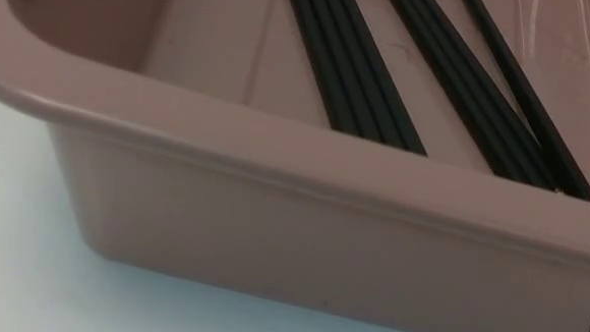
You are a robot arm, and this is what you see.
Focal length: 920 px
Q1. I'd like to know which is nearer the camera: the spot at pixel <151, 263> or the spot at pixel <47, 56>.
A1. The spot at pixel <47, 56>

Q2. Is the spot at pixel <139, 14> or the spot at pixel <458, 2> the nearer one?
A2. The spot at pixel <139, 14>

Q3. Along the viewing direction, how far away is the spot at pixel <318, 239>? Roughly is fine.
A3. Approximately 20 centimeters

